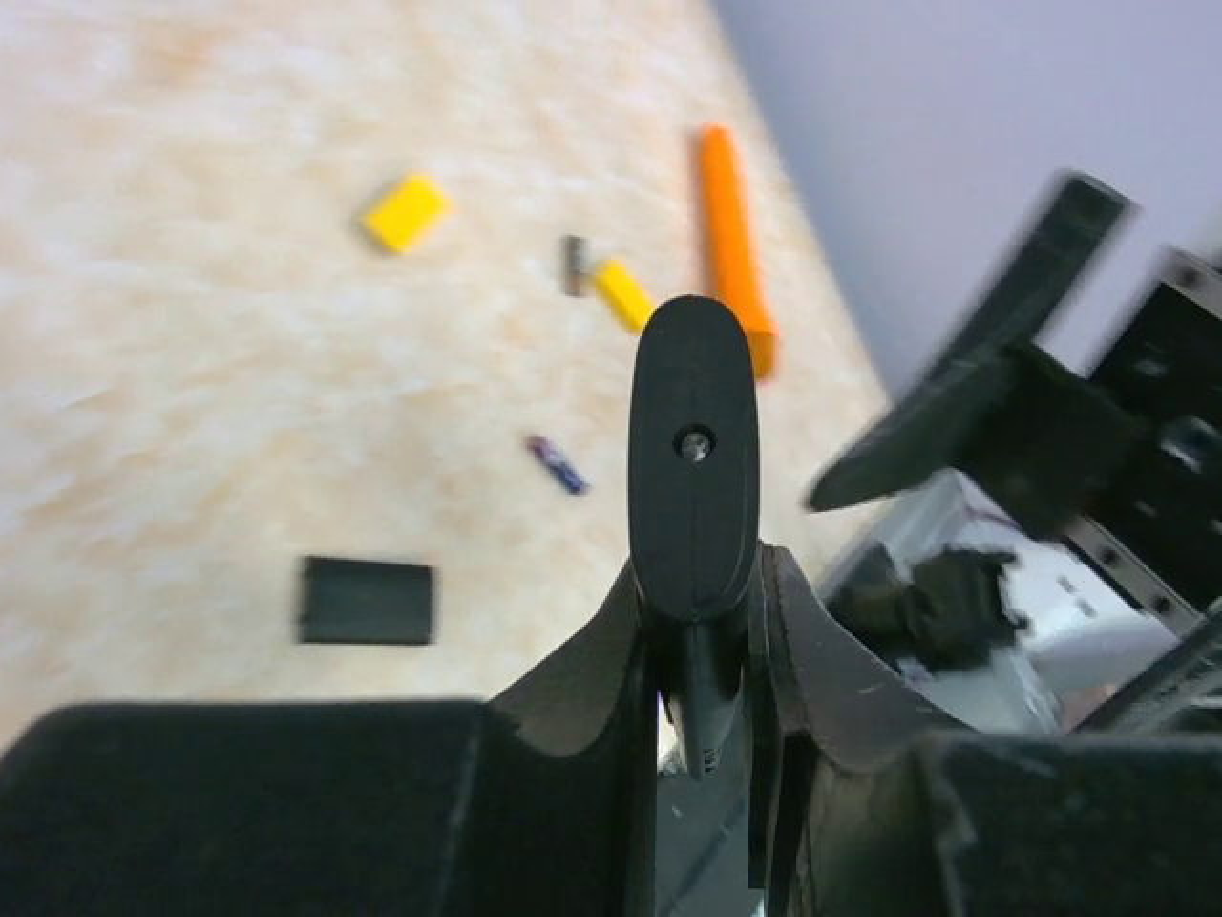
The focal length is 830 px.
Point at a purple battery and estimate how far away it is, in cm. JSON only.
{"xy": [548, 453], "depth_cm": 49.0}
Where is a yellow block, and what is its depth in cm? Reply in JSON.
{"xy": [413, 205], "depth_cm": 45.2}
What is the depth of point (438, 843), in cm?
3.5
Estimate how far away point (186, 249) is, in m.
0.37
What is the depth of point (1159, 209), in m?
0.72
